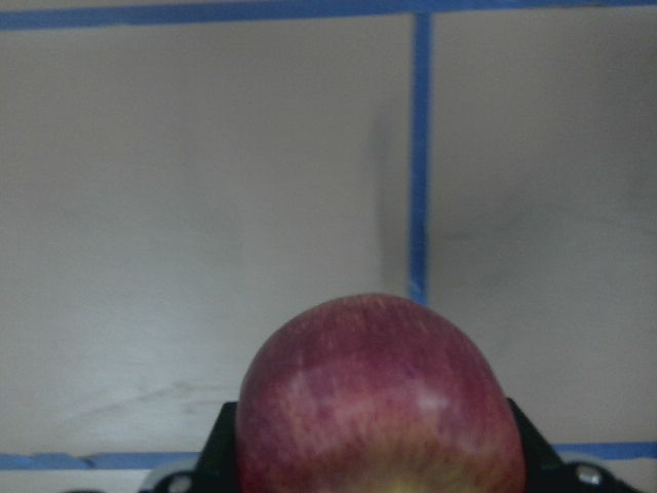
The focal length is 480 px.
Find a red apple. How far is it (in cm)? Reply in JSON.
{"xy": [368, 395], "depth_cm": 12.5}
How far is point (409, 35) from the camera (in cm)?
23.9
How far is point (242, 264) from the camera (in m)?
0.25
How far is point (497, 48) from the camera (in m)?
0.24
